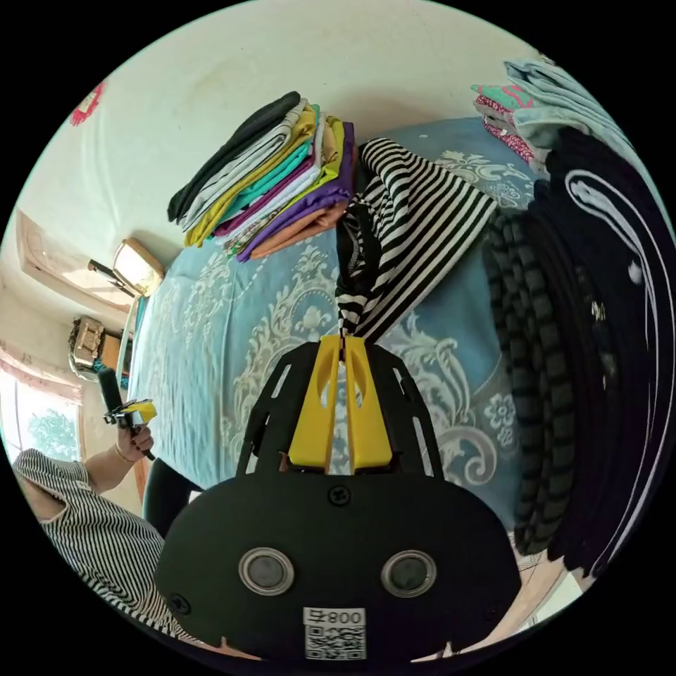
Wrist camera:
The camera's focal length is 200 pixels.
<question>Depth reading at the spot at pixel (x=317, y=174)?
(1) 0.178 m
(2) 0.262 m</question>
<answer>(2) 0.262 m</answer>
<question>Where along the depth axis is the spot at pixel (x=484, y=400), counting from the camera?
(1) 0.406 m
(2) 0.197 m</question>
<answer>(2) 0.197 m</answer>
<question>how far away is the spot at pixel (x=270, y=292) from the camera in this shot
(1) 0.591 m
(2) 0.277 m
(3) 0.404 m
(4) 0.862 m</question>
<answer>(3) 0.404 m</answer>
<question>Estimate the distance that separates the spot at pixel (x=317, y=174) and the spot at pixel (x=506, y=436).
(1) 0.474 m
(2) 0.723 m</question>
<answer>(1) 0.474 m</answer>
<question>Depth reading at the spot at pixel (x=506, y=436)?
(1) 0.640 m
(2) 0.169 m
(3) 1.244 m
(4) 0.329 m</question>
<answer>(2) 0.169 m</answer>
